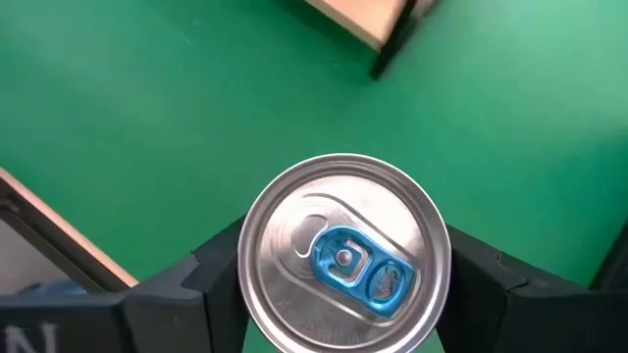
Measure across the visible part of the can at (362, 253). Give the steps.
True span ~ 5.1 cm
Opposite edges: (238, 253), (449, 253)
Span in the image = 449 - 238 = 211 px
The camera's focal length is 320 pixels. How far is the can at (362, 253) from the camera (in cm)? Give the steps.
Depth = focal length * true span / span in the image = 320 * 5.1 / 211 = 7.7 cm
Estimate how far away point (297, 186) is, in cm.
8.0
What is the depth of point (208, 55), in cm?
25.5
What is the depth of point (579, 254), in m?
0.232
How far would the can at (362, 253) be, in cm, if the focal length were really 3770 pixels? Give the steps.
Depth = focal length * true span / span in the image = 3770 * 5.1 / 211 = 91.1 cm
